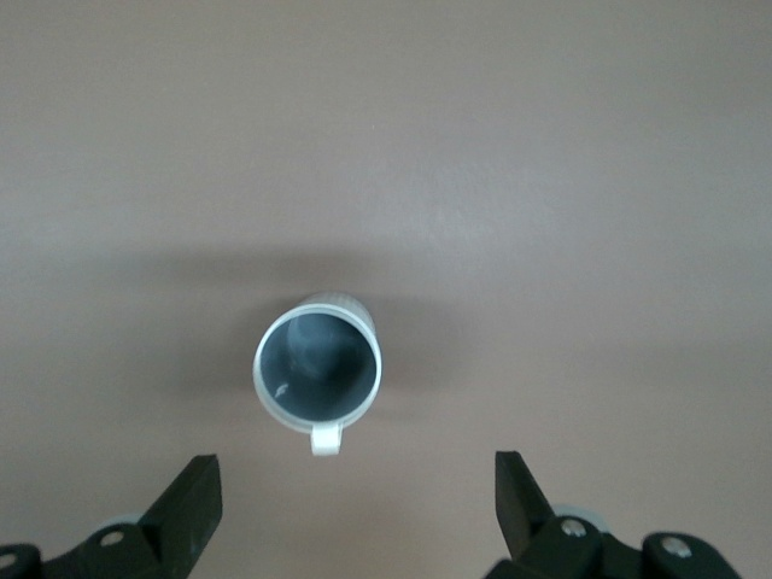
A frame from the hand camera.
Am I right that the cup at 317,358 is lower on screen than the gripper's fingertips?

No.

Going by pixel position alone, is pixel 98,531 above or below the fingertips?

Below.

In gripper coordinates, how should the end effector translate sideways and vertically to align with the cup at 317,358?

Left: 0.048 m, down: 0.025 m.

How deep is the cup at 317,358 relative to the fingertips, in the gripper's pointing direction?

0.233 m.

